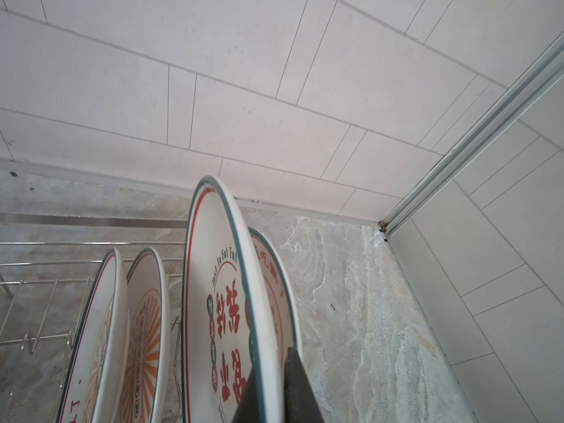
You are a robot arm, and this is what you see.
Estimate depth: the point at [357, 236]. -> approximately 0.562 m
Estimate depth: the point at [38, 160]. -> approximately 0.390 m
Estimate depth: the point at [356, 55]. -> approximately 0.373 m
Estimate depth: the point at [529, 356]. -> approximately 0.384 m
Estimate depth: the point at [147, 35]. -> approximately 0.314 m
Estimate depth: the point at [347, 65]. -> approximately 0.381 m
